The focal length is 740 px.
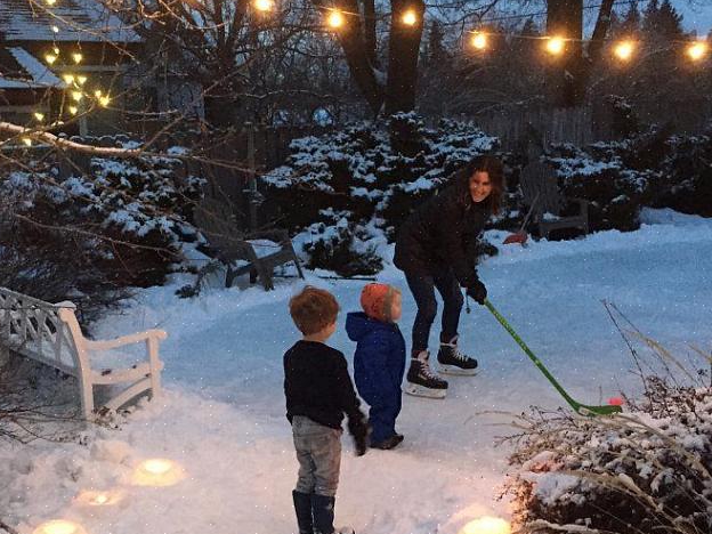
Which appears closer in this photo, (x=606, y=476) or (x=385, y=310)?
(x=606, y=476)

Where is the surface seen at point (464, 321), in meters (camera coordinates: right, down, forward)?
(1.10, 0.55, 7.58)

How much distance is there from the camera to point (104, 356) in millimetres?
5738

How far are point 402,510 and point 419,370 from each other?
1.97 m

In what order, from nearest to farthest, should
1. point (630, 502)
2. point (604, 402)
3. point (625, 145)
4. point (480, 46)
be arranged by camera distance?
point (630, 502)
point (604, 402)
point (480, 46)
point (625, 145)

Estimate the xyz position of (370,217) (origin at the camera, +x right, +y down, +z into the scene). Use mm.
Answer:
(220, -792, 11901)

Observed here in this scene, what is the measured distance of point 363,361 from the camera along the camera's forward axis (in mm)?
4249

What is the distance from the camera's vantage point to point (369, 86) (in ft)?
46.9

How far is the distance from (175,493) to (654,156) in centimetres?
1328

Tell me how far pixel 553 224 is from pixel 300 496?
10.0m

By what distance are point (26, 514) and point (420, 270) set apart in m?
3.12

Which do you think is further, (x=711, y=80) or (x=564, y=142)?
(x=711, y=80)

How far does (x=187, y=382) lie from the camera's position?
18.9 feet

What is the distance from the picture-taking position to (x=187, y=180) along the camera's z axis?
33.5 ft

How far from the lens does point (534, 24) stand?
24809 mm

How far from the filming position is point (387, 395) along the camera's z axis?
4268 millimetres

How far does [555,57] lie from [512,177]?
152 inches

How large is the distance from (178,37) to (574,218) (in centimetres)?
770

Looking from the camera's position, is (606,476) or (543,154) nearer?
(606,476)

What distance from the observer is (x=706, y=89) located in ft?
72.0

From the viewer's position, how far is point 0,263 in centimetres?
616

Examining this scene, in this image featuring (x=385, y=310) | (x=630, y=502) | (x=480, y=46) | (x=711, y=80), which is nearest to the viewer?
(x=630, y=502)

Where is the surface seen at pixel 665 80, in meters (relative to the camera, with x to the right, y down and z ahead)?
(9.21, -5.55, 22.80)
